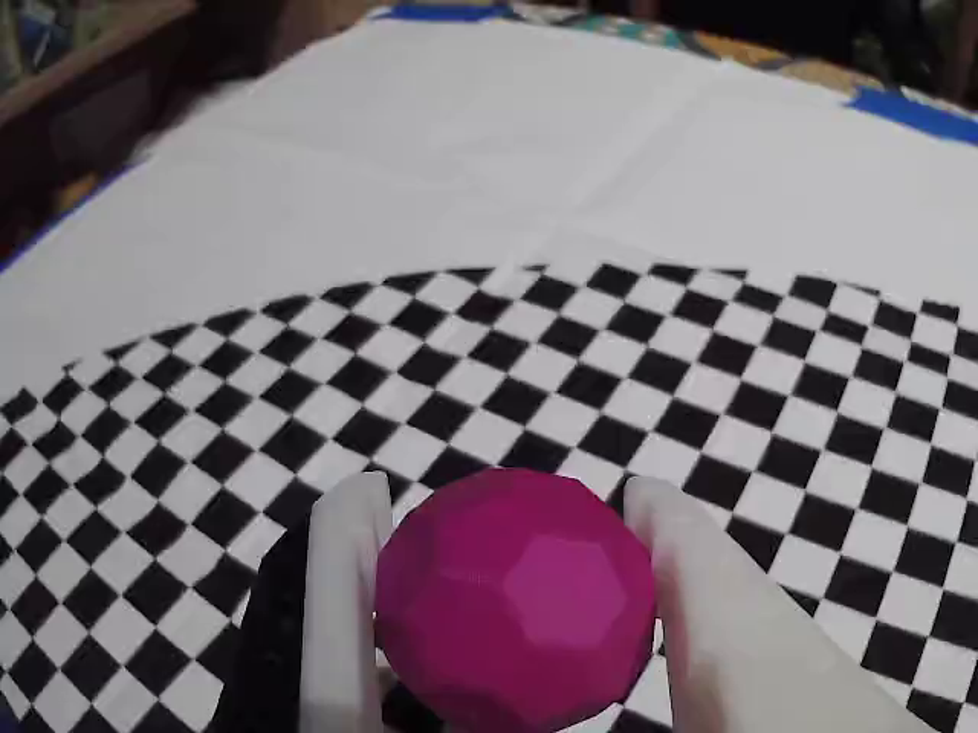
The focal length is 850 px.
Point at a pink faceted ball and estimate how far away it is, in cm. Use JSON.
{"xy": [517, 596], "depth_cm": 8.9}
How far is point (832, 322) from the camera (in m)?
0.34
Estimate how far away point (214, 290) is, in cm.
37.5
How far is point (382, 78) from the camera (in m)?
0.55
